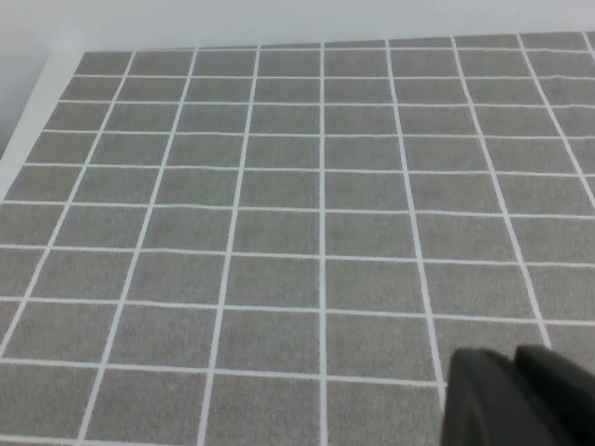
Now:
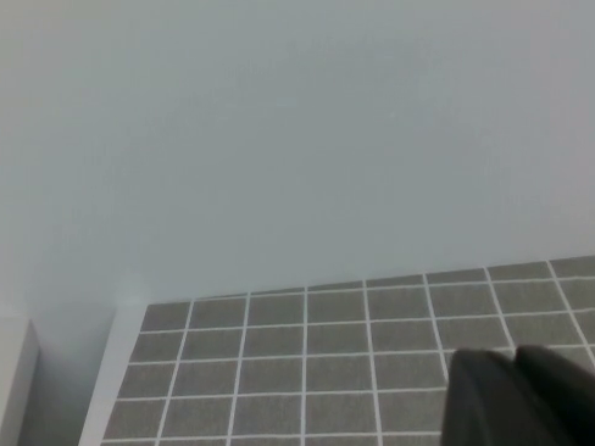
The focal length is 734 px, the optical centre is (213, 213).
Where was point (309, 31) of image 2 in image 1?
out of view
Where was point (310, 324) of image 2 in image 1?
[259, 80]
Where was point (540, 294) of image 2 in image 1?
[504, 66]
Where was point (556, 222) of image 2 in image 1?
out of view
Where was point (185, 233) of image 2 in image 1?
out of view
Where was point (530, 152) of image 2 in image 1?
out of view
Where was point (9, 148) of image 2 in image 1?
out of view
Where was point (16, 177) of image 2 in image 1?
out of view
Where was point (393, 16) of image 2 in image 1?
out of view
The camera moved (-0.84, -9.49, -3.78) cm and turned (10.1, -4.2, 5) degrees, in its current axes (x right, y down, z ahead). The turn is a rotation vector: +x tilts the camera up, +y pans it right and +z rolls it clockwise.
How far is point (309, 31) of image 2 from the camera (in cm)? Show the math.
Match in image 1: out of view, so can't triangulate
Estimated depth: about 50.3 cm
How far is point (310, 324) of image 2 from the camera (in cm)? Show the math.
Match in image 1: (259, 80)
Lens distortion: small
Corrected for the turn = (259, 80) rotated by (-10.1, 4.2, -5) degrees = (306, 204)
Shift in y = 204 - 324 = -120 px
Pixels from centre = 204 - 213 = -9 px
Depth = (focal length * move down - pixels from centre * move ahead) / shift = (734 * (-9.49) - (-9) * (-3.78)) / (-120) = (-6965.66 - 34.02) / (-120) = -6999.68 / (-120) = 58.3 cm
